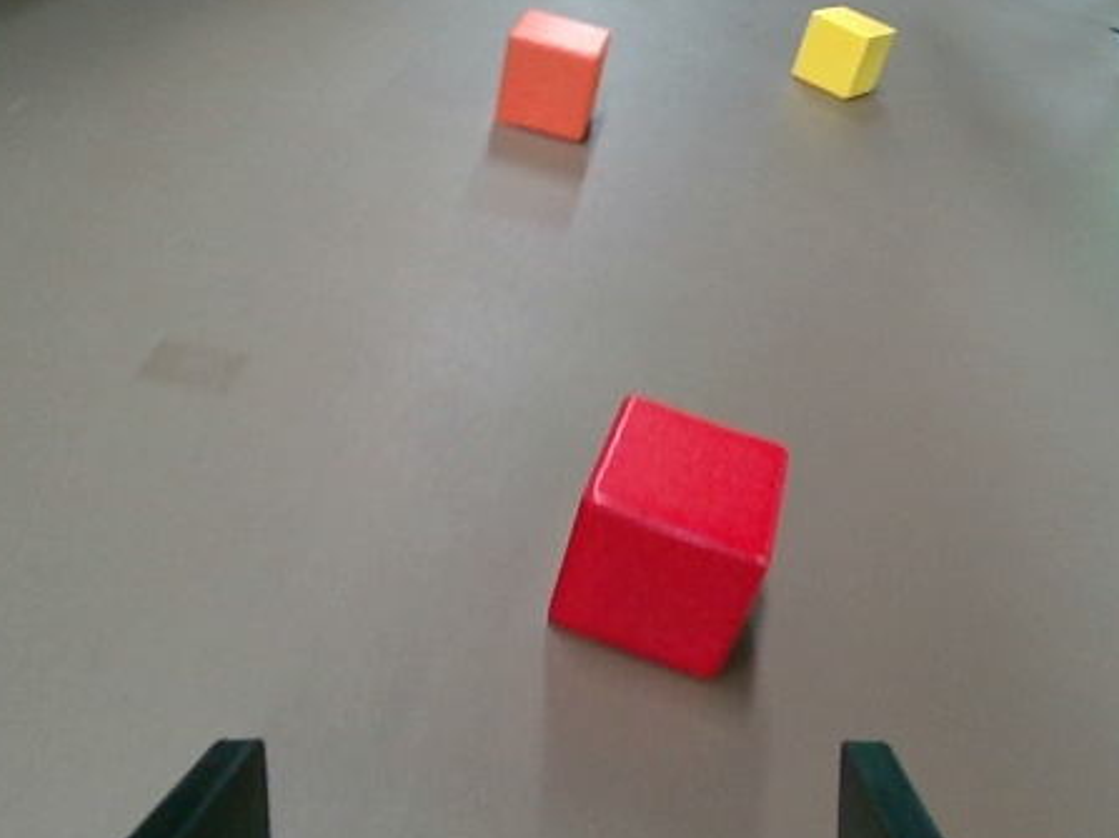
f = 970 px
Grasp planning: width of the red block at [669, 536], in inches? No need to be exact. ~2 in.
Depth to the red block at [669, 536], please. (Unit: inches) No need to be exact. ~10 in.
